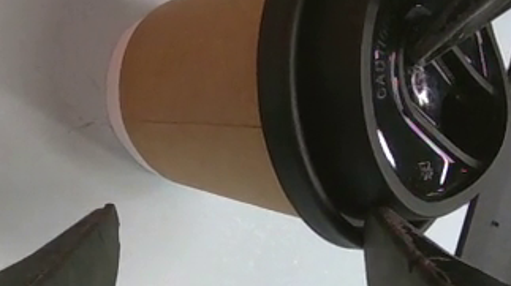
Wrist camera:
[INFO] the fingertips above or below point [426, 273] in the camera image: Above
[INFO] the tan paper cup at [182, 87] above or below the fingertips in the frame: Above
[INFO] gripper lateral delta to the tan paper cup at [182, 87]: Left by 1.5 cm
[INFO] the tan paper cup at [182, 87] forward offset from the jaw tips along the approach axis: 4.0 cm
